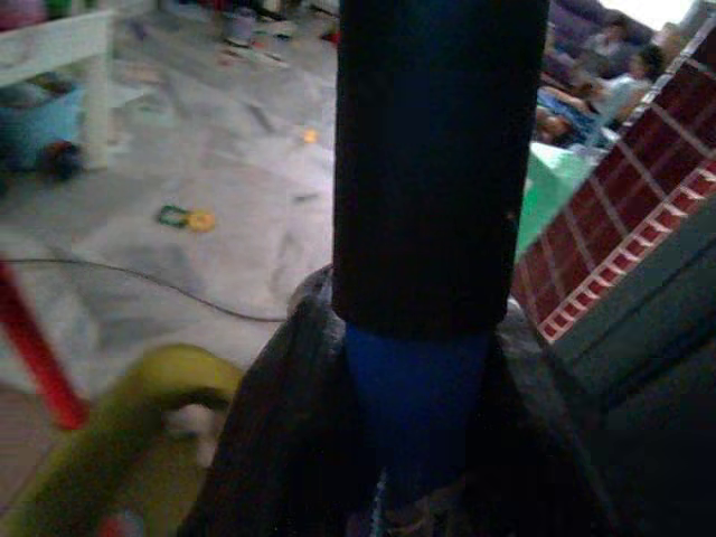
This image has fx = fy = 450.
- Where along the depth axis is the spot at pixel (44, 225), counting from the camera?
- 102.8 cm, roughly.
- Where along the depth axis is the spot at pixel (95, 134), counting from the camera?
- 116.6 cm, roughly.
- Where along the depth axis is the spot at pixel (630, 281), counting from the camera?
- 46.3 cm, roughly.
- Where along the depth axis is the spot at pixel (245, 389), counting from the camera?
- 6.1 cm, roughly.
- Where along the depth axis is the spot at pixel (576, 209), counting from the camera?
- 57.2 cm, roughly.
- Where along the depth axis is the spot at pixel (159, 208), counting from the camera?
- 120.1 cm, roughly.
